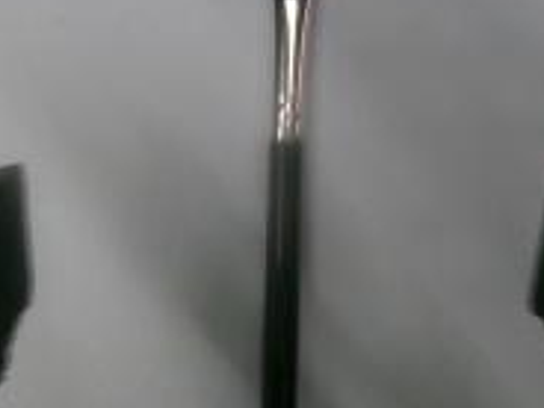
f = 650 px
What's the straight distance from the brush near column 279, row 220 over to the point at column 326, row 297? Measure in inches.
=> 0.8 inches
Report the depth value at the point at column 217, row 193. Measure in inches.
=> 5.8 inches
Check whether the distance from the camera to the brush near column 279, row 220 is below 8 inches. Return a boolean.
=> true
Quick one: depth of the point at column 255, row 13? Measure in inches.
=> 5.9 inches
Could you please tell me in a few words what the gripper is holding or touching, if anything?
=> Nothing visible
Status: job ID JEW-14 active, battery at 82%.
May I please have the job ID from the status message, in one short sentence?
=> The job ID is JEW-14.
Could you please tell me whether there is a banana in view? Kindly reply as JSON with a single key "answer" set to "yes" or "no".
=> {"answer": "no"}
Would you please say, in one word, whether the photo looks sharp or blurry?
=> Blurry
